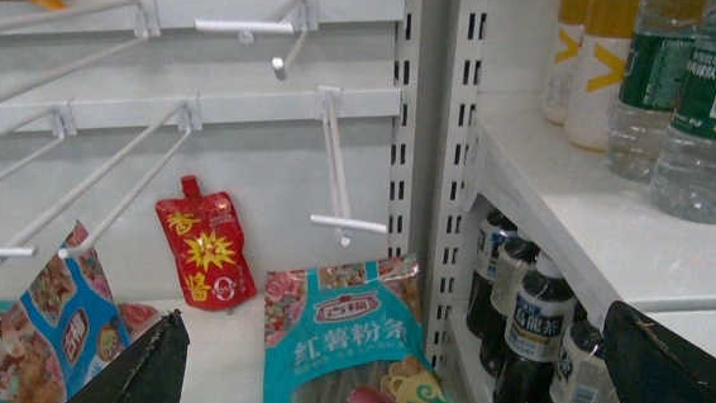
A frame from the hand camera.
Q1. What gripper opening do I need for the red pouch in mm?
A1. 89

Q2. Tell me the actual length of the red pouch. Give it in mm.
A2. 177

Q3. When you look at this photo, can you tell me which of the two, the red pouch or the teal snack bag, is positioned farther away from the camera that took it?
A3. red pouch

